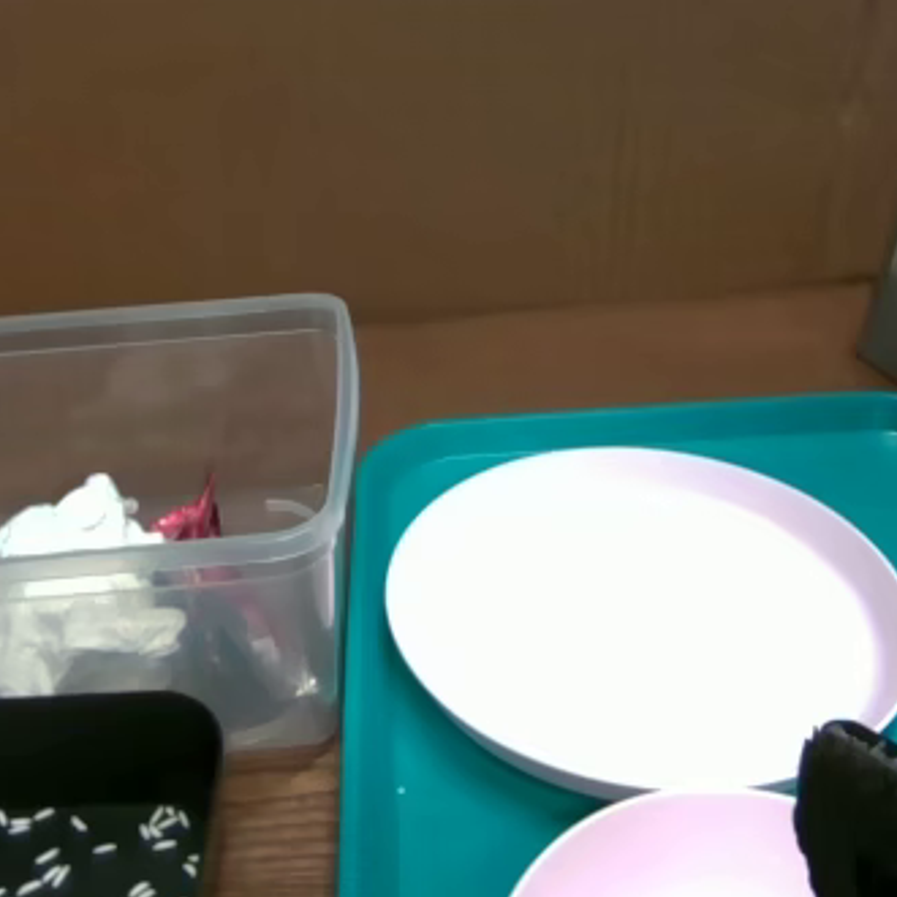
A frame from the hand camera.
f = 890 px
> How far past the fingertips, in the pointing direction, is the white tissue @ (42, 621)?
About 13.3 centimetres, forward only.
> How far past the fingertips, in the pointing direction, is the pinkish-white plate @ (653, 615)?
About 20.4 centimetres, forward only.
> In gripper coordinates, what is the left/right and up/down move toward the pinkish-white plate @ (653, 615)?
It's 10.5 centimetres right and 13.5 centimetres down in the gripper's frame.
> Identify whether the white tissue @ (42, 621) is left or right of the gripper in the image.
My answer: left.
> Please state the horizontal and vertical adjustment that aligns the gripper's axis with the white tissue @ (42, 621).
To center the white tissue @ (42, 621) on the tool axis, the gripper moves 9.6 centimetres left and 8.5 centimetres down.
